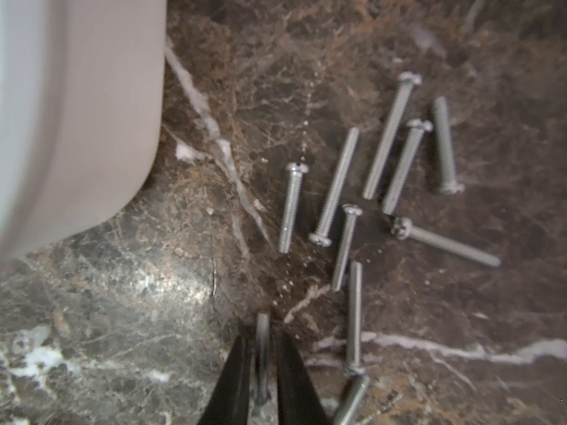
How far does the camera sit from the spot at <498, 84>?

About 9.9 centimeters

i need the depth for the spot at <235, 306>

About 10.1 centimeters

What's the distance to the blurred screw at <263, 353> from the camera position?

About 10.3 centimeters

